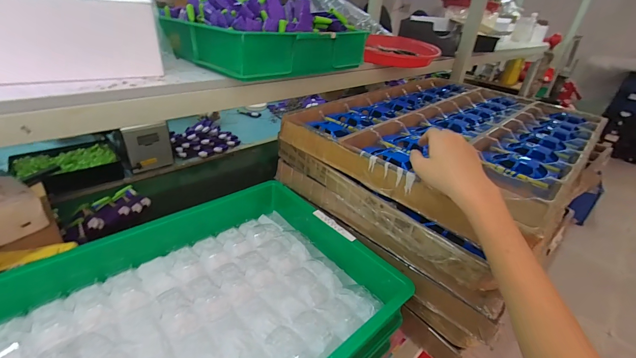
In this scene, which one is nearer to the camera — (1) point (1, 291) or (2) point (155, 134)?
(1) point (1, 291)

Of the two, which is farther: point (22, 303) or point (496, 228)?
point (22, 303)

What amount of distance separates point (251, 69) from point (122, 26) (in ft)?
0.665

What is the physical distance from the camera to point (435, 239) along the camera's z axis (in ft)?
1.286

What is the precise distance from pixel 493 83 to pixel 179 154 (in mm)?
2065

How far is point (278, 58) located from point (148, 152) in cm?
58.8

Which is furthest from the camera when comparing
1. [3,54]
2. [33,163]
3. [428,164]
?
[33,163]

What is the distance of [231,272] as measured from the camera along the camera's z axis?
49.9 centimetres

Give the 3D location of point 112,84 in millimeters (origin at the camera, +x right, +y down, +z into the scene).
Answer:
(-309, -142, 451)

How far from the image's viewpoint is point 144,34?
0.482 meters

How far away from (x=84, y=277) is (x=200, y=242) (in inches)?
6.95

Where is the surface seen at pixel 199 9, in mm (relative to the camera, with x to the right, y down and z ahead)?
(-232, -332, 587)

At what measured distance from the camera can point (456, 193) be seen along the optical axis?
314 mm

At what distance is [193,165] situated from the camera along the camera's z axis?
1.000 meters

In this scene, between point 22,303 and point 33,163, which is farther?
point 33,163

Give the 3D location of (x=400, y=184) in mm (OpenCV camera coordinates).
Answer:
(119, 8, 432)

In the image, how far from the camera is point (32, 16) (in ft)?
1.346

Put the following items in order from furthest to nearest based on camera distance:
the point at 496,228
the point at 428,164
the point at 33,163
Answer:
the point at 33,163 → the point at 428,164 → the point at 496,228

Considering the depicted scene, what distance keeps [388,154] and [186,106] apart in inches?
15.18

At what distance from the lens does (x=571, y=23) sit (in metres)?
2.015

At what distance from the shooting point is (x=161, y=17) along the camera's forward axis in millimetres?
631

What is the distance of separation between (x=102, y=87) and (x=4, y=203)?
32.4 cm

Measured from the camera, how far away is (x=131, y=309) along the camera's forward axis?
0.434 meters
